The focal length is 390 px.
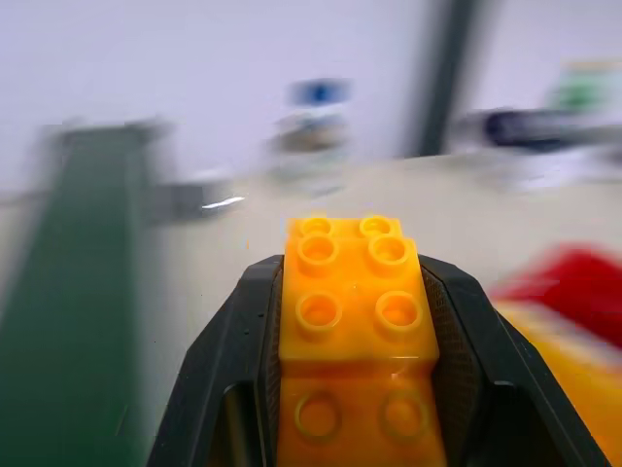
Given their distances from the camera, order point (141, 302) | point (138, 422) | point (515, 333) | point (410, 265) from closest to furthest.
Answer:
1. point (515, 333)
2. point (410, 265)
3. point (138, 422)
4. point (141, 302)

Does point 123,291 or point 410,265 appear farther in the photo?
point 123,291

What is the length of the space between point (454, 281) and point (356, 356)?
25 mm

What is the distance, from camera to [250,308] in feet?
0.23

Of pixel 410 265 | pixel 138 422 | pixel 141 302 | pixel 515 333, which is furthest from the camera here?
pixel 141 302

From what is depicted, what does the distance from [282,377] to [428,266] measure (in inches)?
1.57

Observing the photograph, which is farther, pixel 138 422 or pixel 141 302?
pixel 141 302

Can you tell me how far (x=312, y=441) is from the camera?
68 mm

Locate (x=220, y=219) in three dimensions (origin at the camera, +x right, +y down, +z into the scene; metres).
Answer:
(-0.105, -0.019, 0.443)

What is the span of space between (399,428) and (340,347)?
0.02 m

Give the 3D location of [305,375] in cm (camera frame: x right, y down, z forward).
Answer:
(-0.1, 2.7, 7.4)

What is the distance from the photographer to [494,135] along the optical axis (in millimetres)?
543

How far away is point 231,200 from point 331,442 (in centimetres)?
43.2

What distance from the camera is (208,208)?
44.8 centimetres

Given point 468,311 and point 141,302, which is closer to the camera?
point 468,311

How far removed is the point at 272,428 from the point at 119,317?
0.17m

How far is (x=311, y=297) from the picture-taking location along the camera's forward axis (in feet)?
0.26

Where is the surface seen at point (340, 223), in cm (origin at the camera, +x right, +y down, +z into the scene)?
(0.8, -0.3, 10.0)

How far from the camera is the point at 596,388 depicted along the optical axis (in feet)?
0.58

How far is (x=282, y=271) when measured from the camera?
0.09m

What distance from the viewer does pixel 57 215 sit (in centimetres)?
29.4

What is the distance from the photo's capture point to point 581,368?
0.18 meters

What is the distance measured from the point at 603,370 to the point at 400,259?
16.1cm
